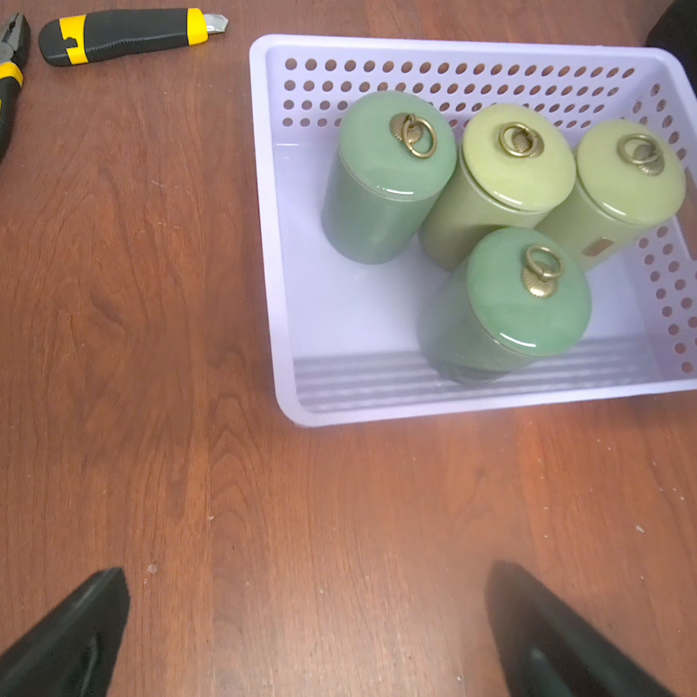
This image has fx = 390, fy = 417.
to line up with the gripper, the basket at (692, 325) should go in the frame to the left.
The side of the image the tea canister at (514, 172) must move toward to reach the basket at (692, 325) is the right.
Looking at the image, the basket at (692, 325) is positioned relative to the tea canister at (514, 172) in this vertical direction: down.
